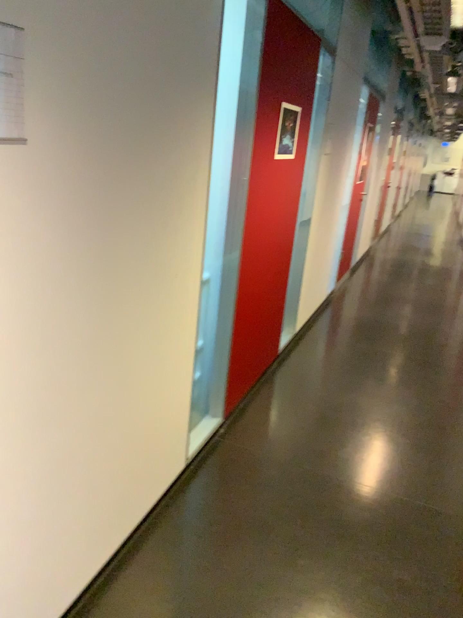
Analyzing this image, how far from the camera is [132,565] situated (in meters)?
1.91

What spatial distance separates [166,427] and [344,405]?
60.4 inches

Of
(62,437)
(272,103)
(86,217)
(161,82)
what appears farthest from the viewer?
(272,103)

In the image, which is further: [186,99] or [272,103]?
[272,103]

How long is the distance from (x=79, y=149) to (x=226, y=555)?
1.59m

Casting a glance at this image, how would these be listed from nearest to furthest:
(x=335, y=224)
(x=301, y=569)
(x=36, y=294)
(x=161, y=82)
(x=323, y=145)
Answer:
(x=36, y=294), (x=161, y=82), (x=301, y=569), (x=323, y=145), (x=335, y=224)

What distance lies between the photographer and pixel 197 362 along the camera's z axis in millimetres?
2678

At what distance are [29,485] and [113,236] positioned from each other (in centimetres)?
69

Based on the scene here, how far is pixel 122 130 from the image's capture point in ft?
4.61

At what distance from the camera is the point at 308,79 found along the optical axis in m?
2.74

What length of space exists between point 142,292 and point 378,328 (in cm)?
347

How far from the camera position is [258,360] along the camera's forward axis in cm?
326

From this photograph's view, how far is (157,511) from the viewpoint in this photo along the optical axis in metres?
2.17

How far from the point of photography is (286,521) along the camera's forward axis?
2.21 m

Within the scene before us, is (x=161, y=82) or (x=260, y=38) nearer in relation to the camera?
(x=161, y=82)

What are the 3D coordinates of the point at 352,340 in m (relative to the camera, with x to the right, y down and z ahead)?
(1.03, 0.32, 4.35)

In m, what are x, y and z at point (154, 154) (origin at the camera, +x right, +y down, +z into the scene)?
(-0.23, -0.45, 1.57)

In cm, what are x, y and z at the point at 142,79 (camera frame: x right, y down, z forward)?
(-25, -63, 145)

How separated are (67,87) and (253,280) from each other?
165cm

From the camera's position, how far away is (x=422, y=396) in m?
3.52

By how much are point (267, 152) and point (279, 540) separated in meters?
1.84

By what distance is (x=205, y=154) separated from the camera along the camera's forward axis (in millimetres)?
1847

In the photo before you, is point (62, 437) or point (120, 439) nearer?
point (62, 437)
